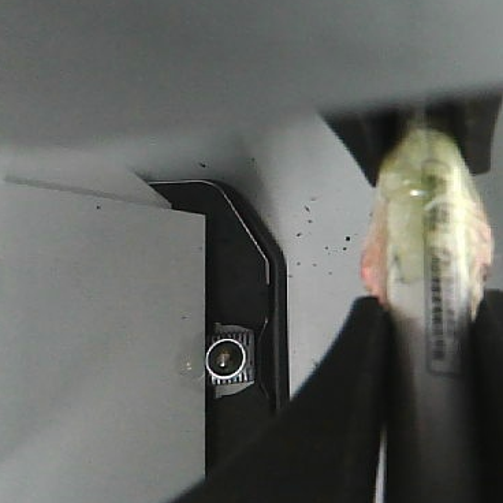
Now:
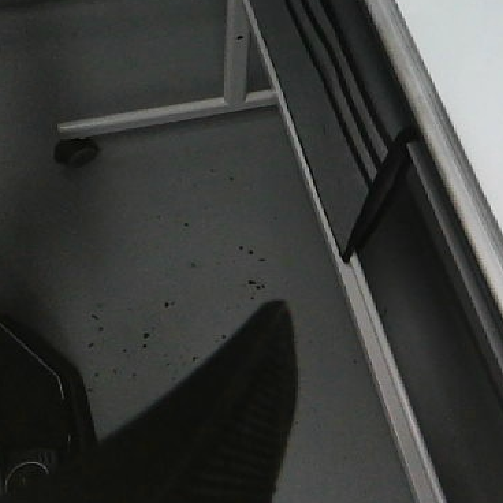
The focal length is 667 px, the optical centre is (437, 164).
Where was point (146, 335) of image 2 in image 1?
[348, 239]
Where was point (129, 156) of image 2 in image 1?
hidden
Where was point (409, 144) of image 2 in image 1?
out of view
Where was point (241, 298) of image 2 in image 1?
hidden
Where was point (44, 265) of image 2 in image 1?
[272, 147]
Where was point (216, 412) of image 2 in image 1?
on the gripper
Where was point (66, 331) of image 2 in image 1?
[280, 215]
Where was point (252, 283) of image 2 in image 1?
hidden
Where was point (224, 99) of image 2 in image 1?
hidden
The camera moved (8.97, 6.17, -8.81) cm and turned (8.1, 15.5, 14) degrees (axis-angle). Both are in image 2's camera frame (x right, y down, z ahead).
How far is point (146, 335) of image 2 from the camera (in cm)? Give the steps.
Match in image 1: (348, 239)
Lens distortion: small
With the camera's turn undone = (348, 239) rotated by (-8.1, -15.5, -14) degrees = (185, 391)
Shift in y = 391 - 335 = 56 px
Pixels from centre = 391 - 164 = 227 px
Depth = (focal length × move down - pixels from centre × move ahead) / shift = (667 × 6.17 - 227 × (-8.81)) / 56 = (4115.39 - (-1999.87)) / 56 = 6115.26 / 56 = 109.2 cm
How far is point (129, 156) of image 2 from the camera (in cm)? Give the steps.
Match in image 1: hidden, so can't triangulate
Depth by eye ≈ 120.8 cm
